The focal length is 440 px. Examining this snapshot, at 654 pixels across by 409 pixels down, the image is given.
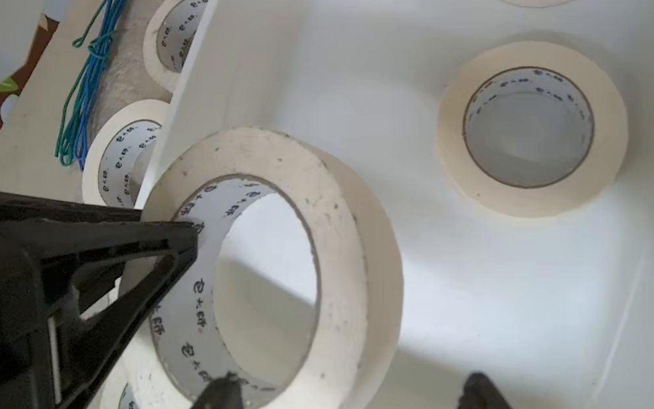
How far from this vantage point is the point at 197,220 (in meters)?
0.197

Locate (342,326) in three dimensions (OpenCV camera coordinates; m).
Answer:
(0.005, 0.036, 0.149)

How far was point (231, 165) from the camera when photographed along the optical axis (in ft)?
0.581

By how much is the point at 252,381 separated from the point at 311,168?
0.092m

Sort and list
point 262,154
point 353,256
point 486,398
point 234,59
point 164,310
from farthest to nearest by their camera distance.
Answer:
1. point 234,59
2. point 164,310
3. point 262,154
4. point 353,256
5. point 486,398

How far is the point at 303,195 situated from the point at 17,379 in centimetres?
9.1

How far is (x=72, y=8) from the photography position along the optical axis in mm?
533

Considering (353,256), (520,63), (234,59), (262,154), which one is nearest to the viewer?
(353,256)

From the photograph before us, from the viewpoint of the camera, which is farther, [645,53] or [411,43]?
[411,43]

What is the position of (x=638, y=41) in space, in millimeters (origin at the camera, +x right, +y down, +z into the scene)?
(223, -109, 296)

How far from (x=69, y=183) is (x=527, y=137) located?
0.443m

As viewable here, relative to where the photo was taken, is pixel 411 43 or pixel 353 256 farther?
pixel 411 43

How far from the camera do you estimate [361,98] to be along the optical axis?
0.368m

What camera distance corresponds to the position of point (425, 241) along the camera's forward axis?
1.076 ft

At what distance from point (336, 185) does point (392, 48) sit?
249 millimetres

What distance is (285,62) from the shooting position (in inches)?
15.63

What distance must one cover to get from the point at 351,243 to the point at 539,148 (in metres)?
0.223

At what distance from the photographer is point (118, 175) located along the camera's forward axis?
429 mm

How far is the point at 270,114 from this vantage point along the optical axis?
394mm

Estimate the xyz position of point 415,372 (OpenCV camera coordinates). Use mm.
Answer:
(61, 105, 314)

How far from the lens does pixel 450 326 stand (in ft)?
1.023

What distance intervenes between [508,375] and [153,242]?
236 millimetres

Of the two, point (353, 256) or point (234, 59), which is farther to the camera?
point (234, 59)
